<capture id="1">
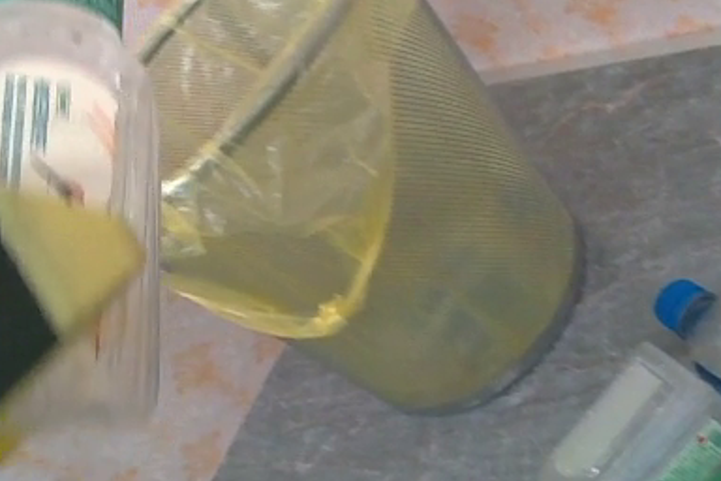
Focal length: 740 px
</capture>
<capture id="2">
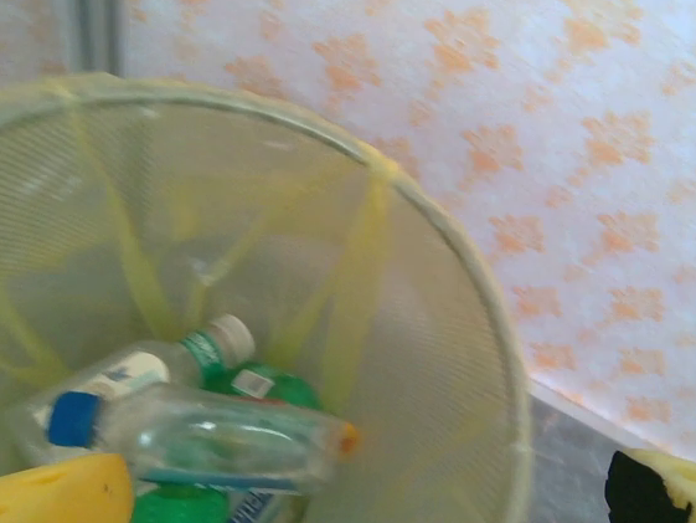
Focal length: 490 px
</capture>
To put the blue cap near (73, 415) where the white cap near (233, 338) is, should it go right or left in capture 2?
right
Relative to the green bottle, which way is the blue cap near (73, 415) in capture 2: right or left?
left
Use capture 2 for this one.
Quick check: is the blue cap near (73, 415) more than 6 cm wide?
no
